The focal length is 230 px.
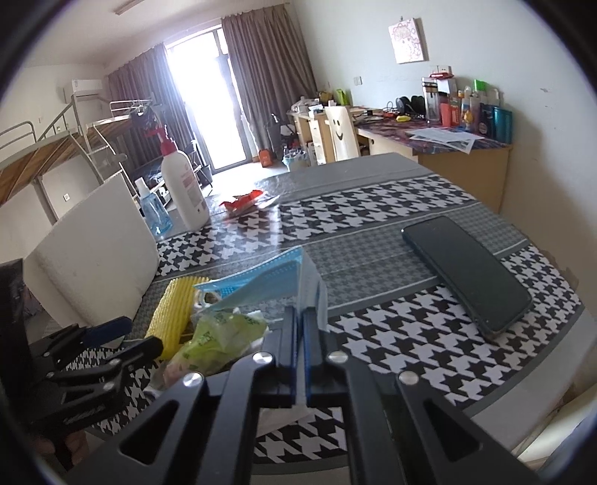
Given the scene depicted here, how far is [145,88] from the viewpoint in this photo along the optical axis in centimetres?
231.1

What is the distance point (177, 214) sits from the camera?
47.6 centimetres

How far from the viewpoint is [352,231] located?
0.28m

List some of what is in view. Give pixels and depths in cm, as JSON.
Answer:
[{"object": "blue face mask", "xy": [261, 276], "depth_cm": 14.0}, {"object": "packet", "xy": [213, 336], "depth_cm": 13.7}, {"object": "black phone", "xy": [470, 272], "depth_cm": 17.2}, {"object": "blue bottle", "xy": [153, 213], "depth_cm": 39.6}]

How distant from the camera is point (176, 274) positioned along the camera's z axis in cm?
29.3

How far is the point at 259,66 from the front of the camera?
8.526 feet

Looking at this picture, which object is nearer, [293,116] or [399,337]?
[399,337]

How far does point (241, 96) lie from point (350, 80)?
6.274ft

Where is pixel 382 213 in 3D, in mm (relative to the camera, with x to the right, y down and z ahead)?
(115, -56, 298)

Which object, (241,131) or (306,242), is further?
(241,131)

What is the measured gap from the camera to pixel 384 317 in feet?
0.59

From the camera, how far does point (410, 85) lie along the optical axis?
101.9 centimetres

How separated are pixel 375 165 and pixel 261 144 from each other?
334.0 cm

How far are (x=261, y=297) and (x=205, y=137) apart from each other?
13.074 feet

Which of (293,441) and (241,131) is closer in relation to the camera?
(293,441)

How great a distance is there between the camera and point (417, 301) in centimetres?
18.2

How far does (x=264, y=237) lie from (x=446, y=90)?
113.4cm

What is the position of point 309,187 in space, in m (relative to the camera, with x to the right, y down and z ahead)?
(0.020, -0.125, 0.415)
